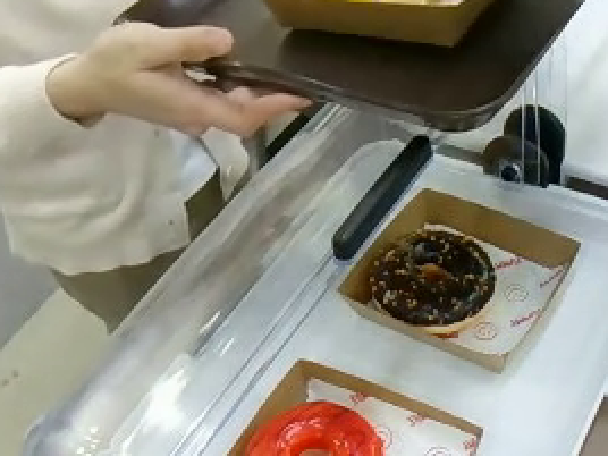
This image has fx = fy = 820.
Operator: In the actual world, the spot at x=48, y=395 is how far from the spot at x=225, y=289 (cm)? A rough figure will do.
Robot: Around 132 cm
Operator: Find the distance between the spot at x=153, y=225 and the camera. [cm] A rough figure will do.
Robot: Around 81 cm
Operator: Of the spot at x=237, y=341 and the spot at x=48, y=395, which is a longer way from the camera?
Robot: The spot at x=48, y=395
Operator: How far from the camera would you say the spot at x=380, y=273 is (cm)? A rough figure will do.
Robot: Around 60 cm
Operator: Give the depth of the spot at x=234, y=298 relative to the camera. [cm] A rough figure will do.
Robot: Around 43 cm
